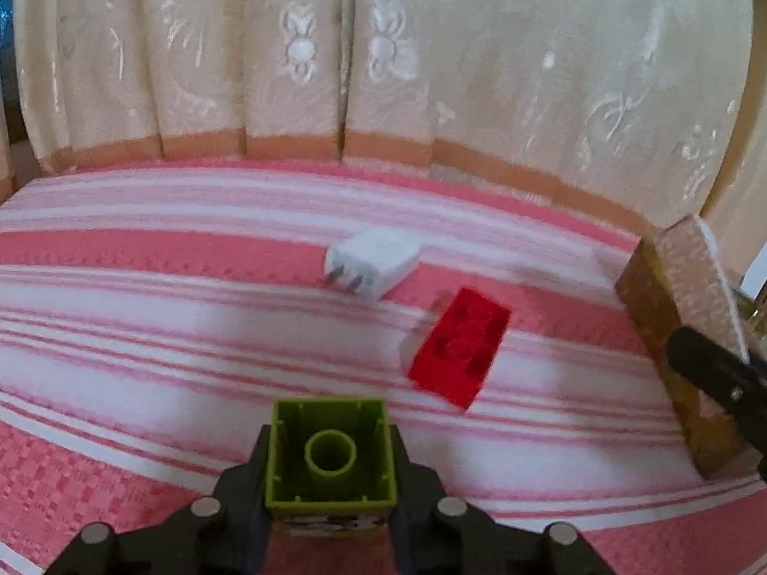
Camera distance of the green brick at pixel (332, 458)? -> 10.1 cm
Does the charger surpass 10 cm in width? (yes/no) -> no
